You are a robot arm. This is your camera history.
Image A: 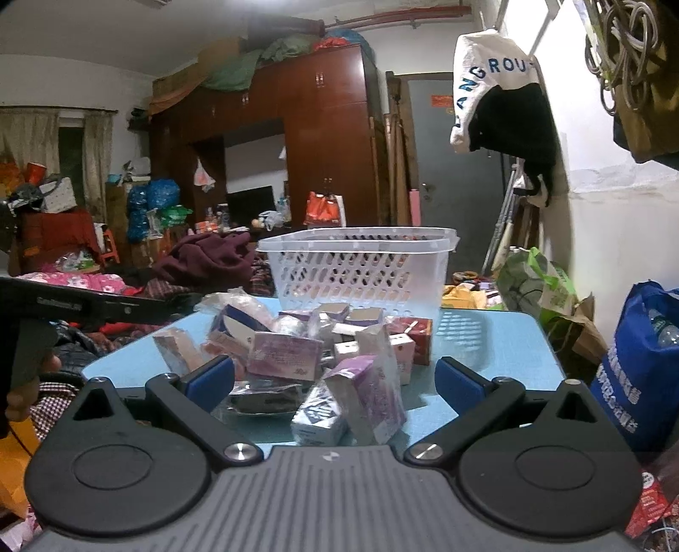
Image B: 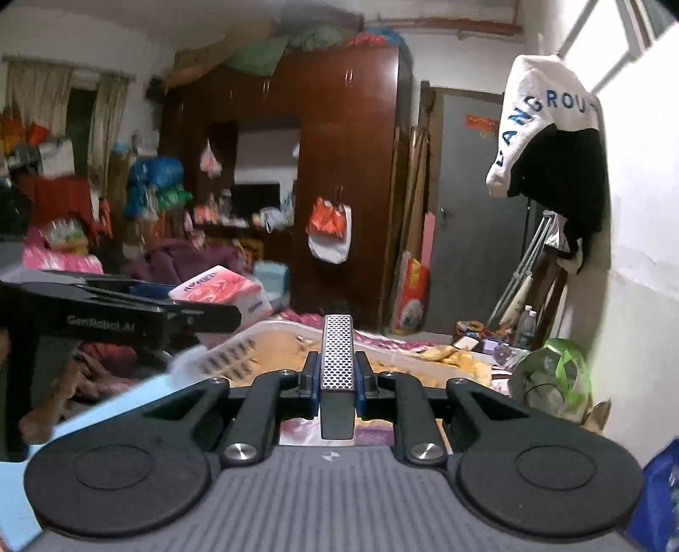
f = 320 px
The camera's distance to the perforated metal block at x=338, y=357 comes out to 12.5 cm.
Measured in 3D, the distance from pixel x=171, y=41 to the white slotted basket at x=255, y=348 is 448.2 cm.
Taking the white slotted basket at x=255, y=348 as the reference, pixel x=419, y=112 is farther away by 208.5 cm.
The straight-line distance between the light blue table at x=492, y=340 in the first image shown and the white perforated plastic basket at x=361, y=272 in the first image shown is 20.0 cm.
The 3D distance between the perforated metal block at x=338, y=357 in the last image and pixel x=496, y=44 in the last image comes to 329.9 cm.
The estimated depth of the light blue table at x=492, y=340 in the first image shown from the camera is 38.2 cm.
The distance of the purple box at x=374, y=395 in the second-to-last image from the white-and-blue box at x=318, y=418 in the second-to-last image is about 4.5 cm.
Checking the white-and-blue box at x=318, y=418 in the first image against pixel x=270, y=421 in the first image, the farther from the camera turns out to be pixel x=270, y=421 in the first image.
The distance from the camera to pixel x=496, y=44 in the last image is 202.4 cm.
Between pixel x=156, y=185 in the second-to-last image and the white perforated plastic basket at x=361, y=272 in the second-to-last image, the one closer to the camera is the white perforated plastic basket at x=361, y=272 in the second-to-last image.
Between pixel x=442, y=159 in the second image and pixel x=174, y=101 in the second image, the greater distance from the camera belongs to pixel x=174, y=101 in the second image.
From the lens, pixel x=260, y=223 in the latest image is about 275.3 cm away.
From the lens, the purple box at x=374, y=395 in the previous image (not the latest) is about 21.5 cm away.
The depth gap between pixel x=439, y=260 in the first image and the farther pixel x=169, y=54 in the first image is 237.9 cm.
